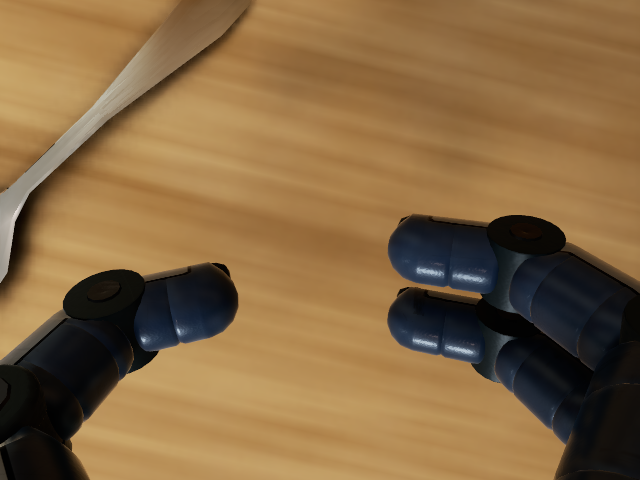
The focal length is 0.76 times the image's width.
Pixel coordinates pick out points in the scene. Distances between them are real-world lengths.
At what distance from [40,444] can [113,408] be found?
14.1 centimetres

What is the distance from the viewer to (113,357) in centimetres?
9.0

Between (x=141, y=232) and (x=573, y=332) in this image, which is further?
(x=141, y=232)

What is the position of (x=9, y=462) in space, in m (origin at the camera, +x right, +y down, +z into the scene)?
(-0.041, 0.029, 0.065)

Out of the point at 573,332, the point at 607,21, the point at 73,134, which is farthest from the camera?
the point at 607,21

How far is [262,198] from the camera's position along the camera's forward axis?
0.205 m

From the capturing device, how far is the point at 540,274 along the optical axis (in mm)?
82

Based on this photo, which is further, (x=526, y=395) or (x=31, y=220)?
(x=31, y=220)

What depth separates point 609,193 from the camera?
0.691 feet

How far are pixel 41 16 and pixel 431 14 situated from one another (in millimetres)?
165

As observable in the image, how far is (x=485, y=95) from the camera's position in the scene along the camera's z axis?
0.694ft

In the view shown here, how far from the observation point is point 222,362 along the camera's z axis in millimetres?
200

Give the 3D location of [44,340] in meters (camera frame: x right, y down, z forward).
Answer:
(-0.047, 0.017, 0.085)

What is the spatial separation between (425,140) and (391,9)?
5.9 centimetres

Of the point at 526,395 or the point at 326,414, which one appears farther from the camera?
the point at 326,414

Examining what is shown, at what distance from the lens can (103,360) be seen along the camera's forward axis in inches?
3.43

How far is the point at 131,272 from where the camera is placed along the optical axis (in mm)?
101

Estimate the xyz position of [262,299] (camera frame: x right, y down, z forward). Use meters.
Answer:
(-0.024, 0.024, 0.202)

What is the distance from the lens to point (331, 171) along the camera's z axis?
0.679 ft

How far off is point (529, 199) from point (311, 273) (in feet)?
0.320

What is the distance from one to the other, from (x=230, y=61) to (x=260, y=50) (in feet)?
0.044

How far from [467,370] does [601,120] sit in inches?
4.80

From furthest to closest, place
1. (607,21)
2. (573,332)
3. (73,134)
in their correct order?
(607,21), (73,134), (573,332)
